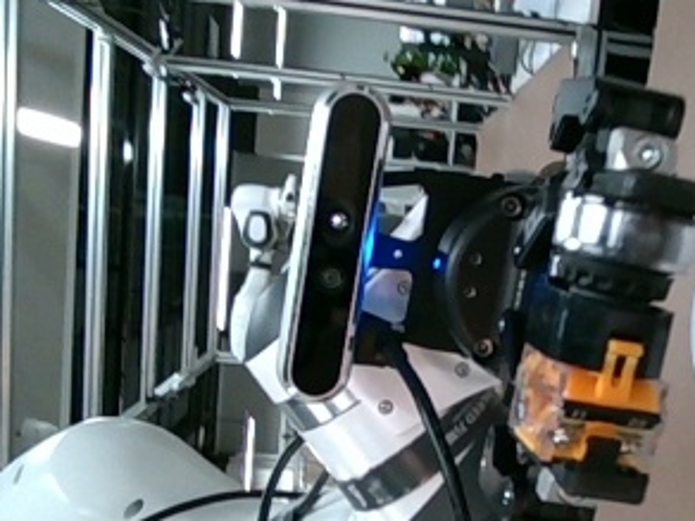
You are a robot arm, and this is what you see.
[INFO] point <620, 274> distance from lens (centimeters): 23.2
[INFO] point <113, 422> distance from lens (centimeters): 62.0
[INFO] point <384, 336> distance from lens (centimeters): 37.2
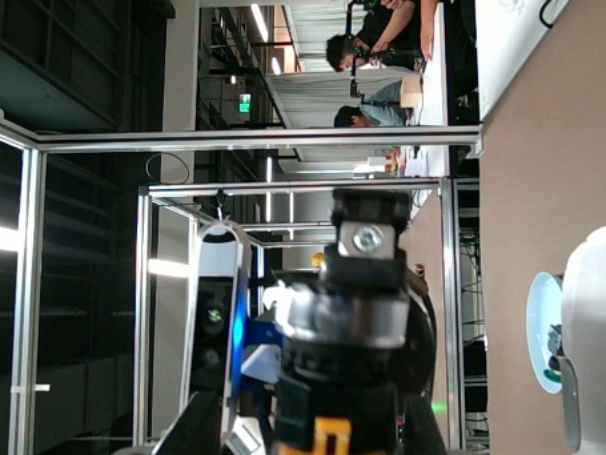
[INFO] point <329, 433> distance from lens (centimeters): 14.3
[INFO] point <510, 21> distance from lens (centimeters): 100.5
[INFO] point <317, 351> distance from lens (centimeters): 14.8
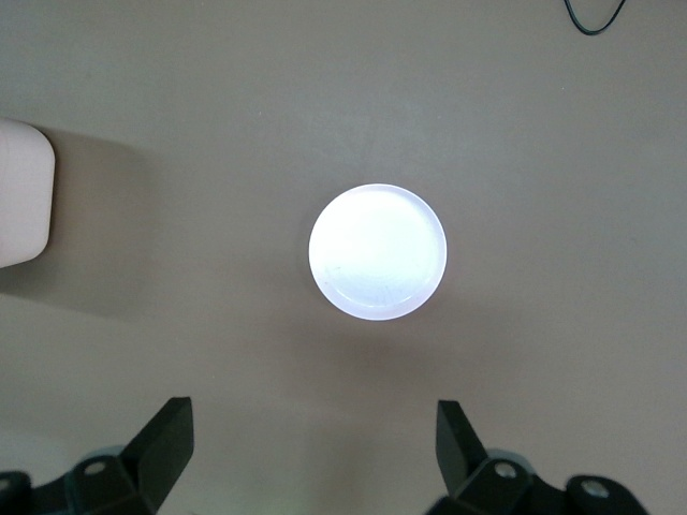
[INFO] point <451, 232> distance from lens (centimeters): 56.6
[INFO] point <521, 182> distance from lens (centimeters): 55.0
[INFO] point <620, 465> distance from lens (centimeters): 59.2
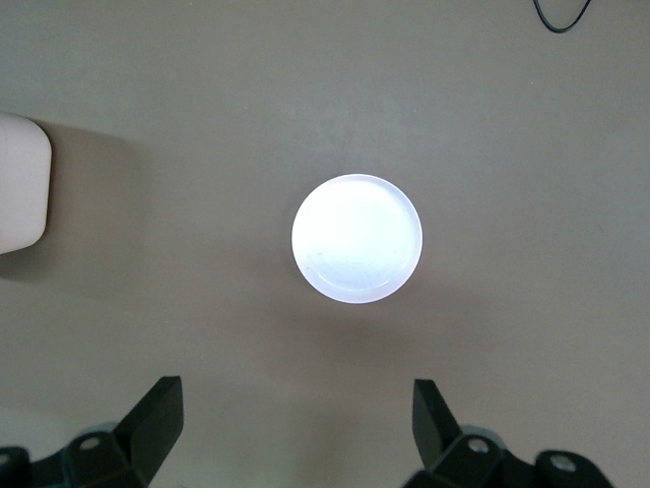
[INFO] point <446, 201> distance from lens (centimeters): 56.1
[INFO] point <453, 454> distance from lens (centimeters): 10.3
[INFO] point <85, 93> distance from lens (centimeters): 58.2
